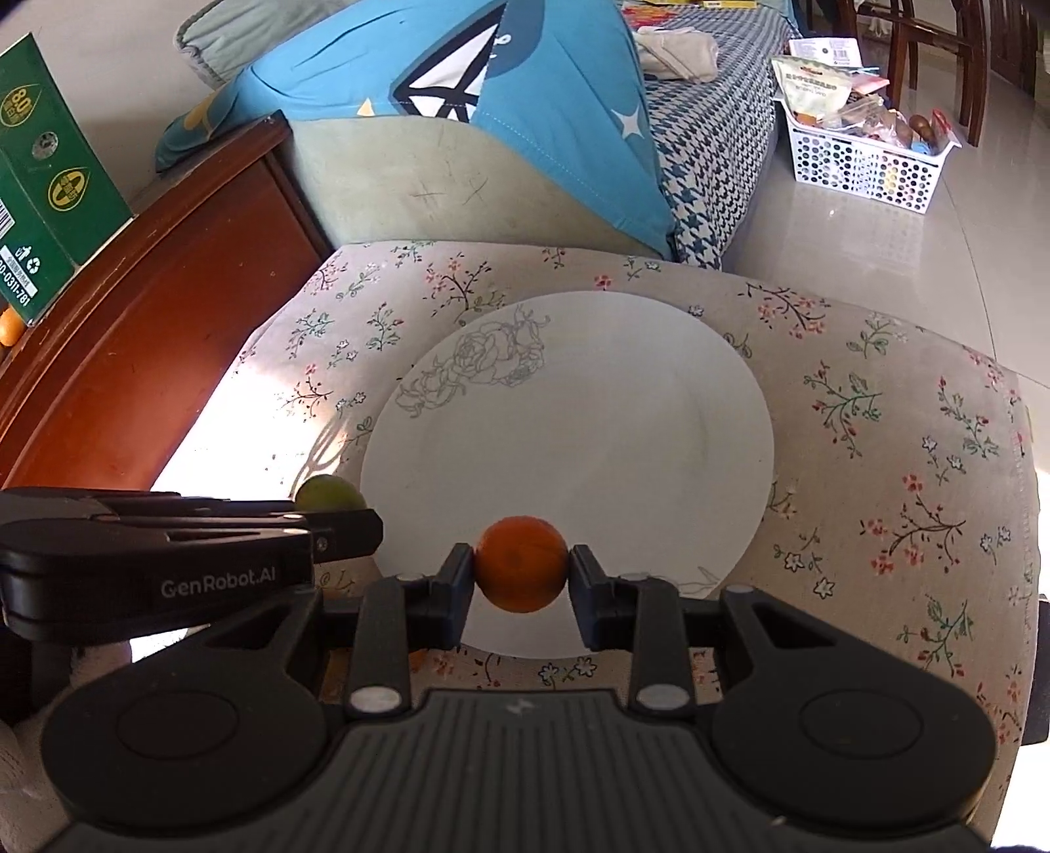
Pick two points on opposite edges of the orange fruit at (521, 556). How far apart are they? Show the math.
Real size ≈ 2.8 cm
Opposite edges: (521, 516), (521, 613)
Size in the image = 613 − 516 = 97 px
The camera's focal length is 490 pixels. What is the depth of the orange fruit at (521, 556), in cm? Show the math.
Distance from the camera = focal length × real size / size in the image = 490 × 2.8 / 97 = 14.1 cm
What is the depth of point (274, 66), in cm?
28.3
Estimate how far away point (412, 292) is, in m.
0.36
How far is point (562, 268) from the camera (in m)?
0.31
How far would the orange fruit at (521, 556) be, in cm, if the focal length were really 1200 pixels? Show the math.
Distance from the camera = focal length × real size / size in the image = 1200 × 2.8 / 97 = 34.6 cm
